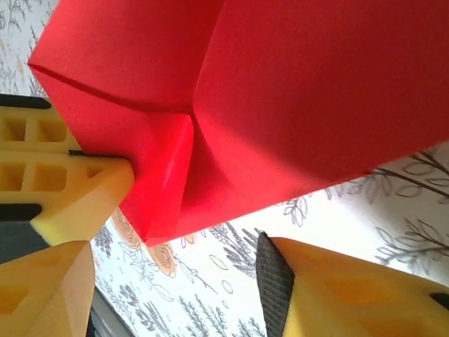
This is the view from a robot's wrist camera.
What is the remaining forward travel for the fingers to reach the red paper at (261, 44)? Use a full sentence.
Measured along the approach axis, the fingertips are short of the red paper at (261, 44) by 0.024 m.
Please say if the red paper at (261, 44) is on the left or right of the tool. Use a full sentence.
The lateral correction needed for the red paper at (261, 44) is to the right.
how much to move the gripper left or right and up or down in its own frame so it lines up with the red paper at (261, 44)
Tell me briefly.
Move 0.022 m to the right and 0.048 m up.
